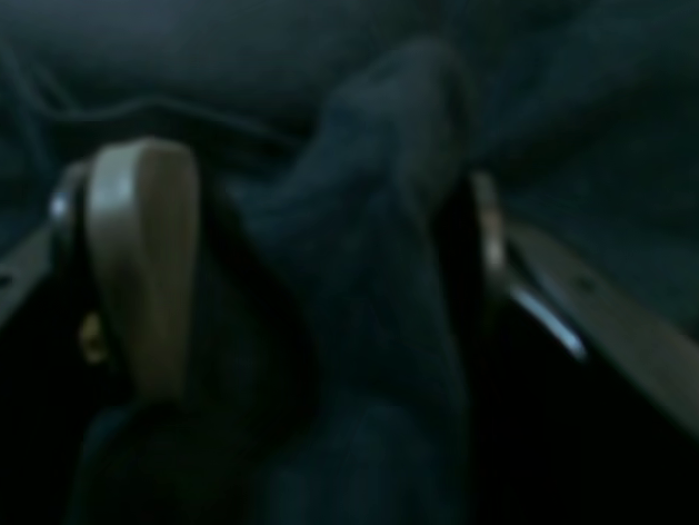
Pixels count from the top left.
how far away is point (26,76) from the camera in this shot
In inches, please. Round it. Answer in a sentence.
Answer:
The camera is separated from point (26,76) by 5in.
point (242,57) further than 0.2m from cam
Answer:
No
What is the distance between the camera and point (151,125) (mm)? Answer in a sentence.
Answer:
Point (151,125) sits 117mm from the camera.
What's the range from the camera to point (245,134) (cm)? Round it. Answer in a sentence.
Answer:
The depth of point (245,134) is 12cm.
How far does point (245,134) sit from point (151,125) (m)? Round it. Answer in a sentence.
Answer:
The estimated distance from point (245,134) to point (151,125) is 0.02m.
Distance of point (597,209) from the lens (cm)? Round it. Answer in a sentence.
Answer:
The distance from the camera to point (597,209) is 11cm.
